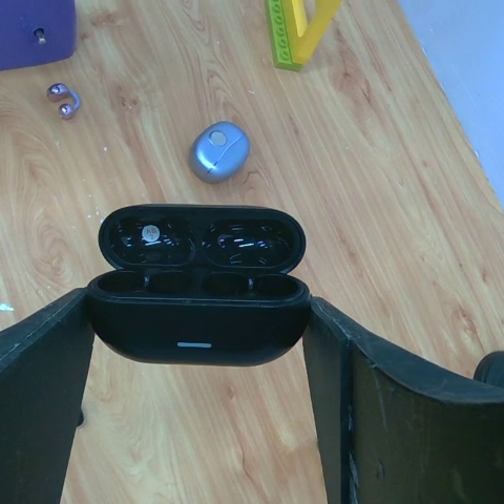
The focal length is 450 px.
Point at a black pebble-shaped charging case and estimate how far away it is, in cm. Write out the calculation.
Pixel: (196, 303)
Edge pixels: (93, 281), (308, 288)
Apparent span = √((308 - 93)² + (288 - 281)²) = 215 px
Physical span ≈ 6.4 cm
Depth = focal length × physical span / apparent span = 450 × 6.4 / 215 = 13.4 cm
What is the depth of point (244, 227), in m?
0.14
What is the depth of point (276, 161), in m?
0.46
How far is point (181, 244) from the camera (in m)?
0.14
